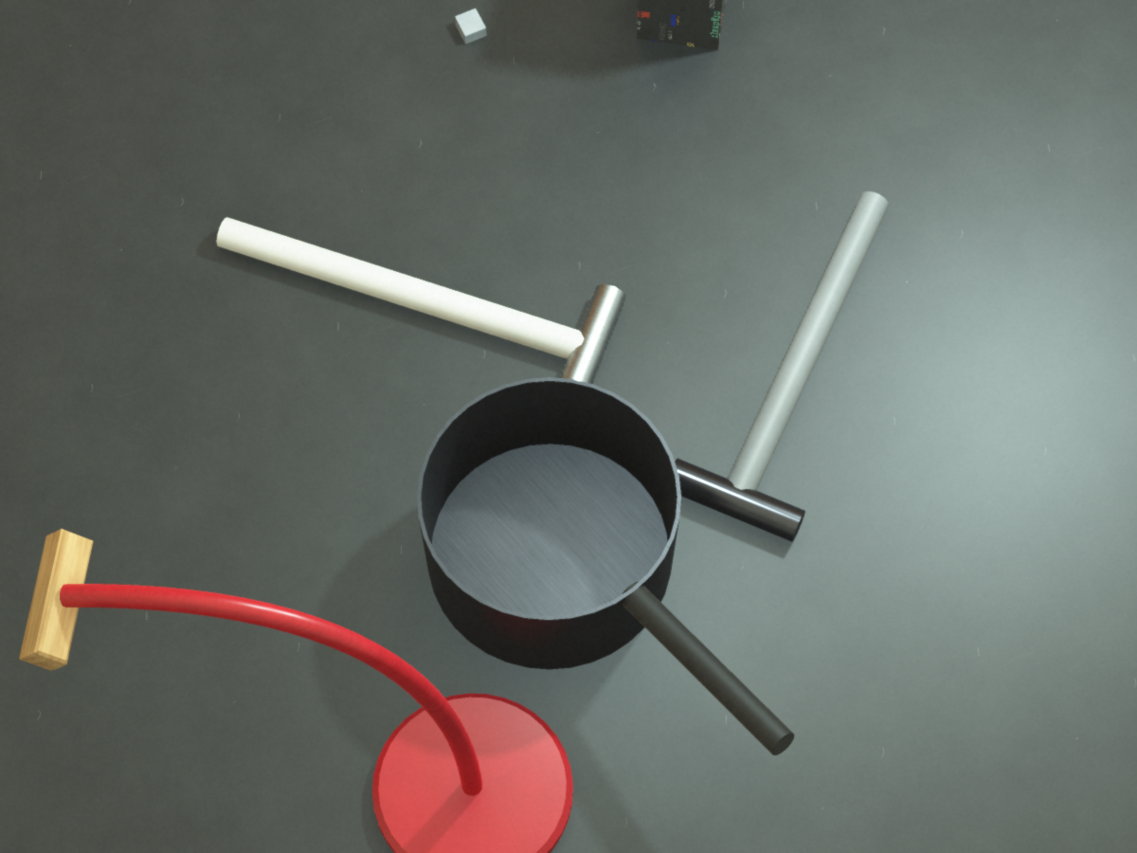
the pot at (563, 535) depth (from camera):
2.36 meters
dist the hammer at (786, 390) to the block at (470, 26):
0.44 meters
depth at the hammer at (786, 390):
2.39 meters
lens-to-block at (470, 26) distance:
2.54 meters
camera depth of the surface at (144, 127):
2.52 meters
